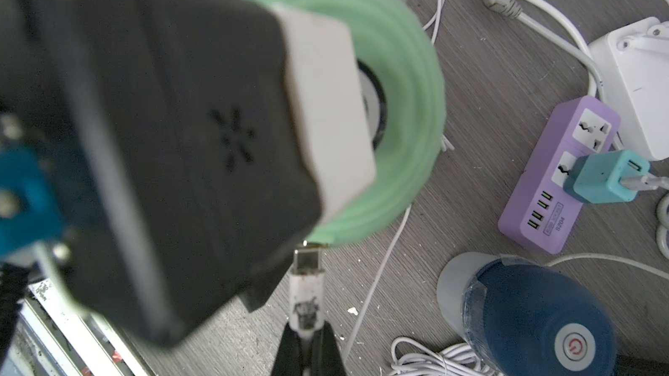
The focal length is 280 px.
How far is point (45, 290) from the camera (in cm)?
28.4
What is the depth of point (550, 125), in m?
0.31
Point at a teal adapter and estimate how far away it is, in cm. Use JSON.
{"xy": [599, 171], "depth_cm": 25.9}
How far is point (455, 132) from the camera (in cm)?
31.4
